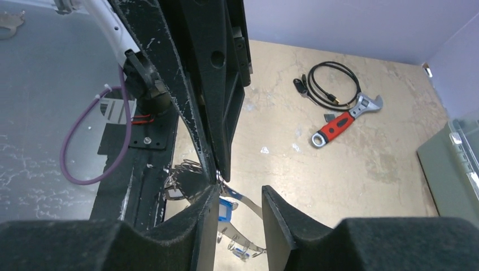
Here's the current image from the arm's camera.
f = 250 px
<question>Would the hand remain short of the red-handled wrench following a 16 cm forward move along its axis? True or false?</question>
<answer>True</answer>
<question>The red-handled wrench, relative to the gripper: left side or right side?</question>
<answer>I'd say right.</answer>
